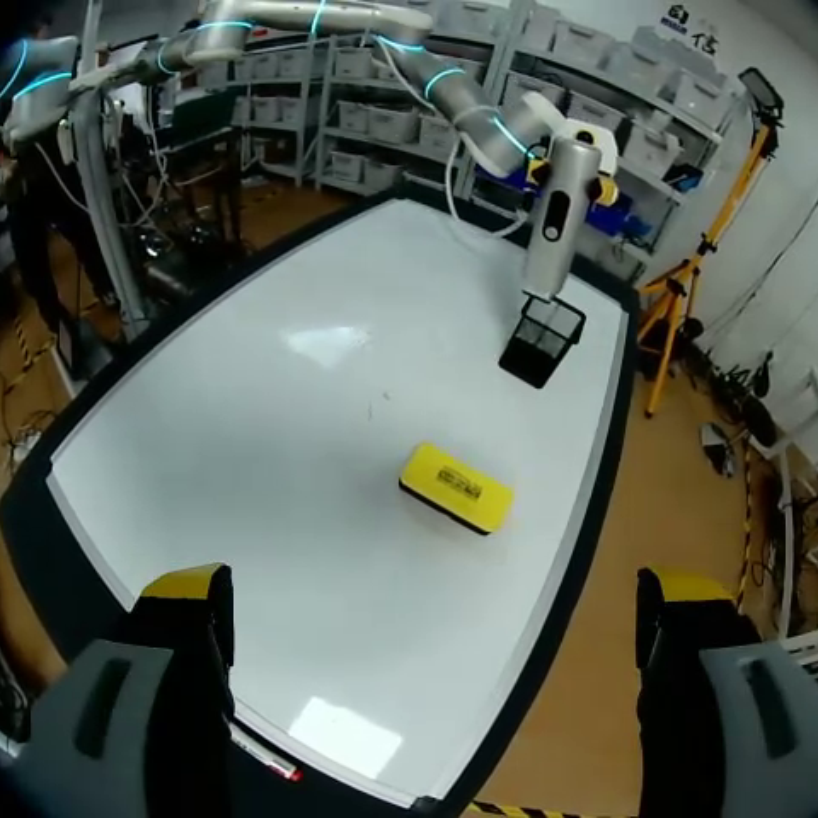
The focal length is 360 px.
Input: Hey, how wide's the yellow eraser? Don't use digits.
Output: two inches
Input: how long is the thing, the yellow eraser
Don't use digits.
Output: four inches
Input: Please tell me the depth of the yellow eraser as seen from the camera. Don't use digits.
Output: fourteen inches
